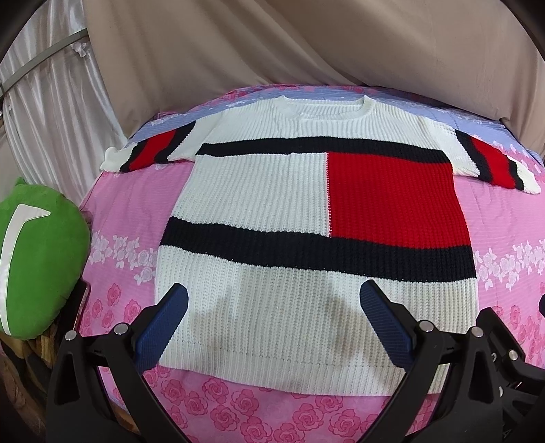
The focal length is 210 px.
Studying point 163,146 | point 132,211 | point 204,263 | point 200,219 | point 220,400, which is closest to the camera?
point 220,400

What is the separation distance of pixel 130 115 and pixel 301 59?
54.4 centimetres

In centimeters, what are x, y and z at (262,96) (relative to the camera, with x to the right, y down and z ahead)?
(-3.0, -36.1, 53.5)

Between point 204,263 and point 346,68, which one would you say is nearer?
point 204,263

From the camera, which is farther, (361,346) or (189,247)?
(189,247)

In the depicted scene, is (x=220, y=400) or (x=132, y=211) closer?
(x=220, y=400)

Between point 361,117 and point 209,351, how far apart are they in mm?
469

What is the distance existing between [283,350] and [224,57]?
690 mm

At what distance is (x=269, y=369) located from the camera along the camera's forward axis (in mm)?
176

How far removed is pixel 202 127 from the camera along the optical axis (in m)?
0.436

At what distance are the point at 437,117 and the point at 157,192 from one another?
2.146 feet

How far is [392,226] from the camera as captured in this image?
0.233 meters

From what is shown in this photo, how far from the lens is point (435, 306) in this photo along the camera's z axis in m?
0.171

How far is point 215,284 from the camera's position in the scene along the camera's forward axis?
229 mm

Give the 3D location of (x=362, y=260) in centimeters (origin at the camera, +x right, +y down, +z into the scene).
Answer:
(10.0, 4.4, 21.9)

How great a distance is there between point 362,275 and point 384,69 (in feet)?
1.724

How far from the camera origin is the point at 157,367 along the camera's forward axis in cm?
18.5

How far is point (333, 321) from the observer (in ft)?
0.631

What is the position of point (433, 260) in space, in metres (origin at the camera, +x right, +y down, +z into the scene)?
(0.194, 0.047, 0.198)

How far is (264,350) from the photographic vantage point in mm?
186

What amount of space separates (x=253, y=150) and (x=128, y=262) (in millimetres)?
281

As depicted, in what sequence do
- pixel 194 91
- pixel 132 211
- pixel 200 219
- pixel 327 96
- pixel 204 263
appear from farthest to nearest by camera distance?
pixel 194 91
pixel 327 96
pixel 132 211
pixel 200 219
pixel 204 263

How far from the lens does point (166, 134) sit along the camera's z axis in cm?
47.2
